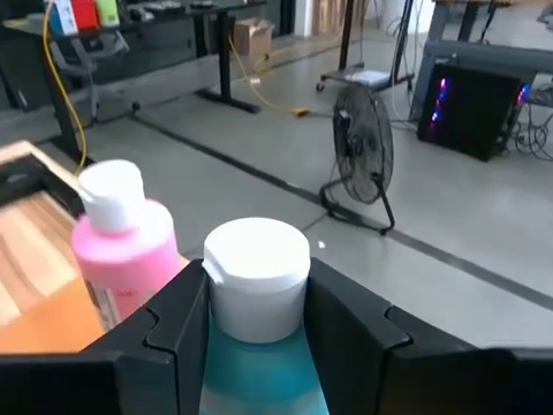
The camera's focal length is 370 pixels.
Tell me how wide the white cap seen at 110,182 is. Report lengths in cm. Approximately 2.6 cm.
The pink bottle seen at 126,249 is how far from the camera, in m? 0.166 m, roughly.
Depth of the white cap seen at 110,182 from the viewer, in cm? About 16.4 cm from the camera.
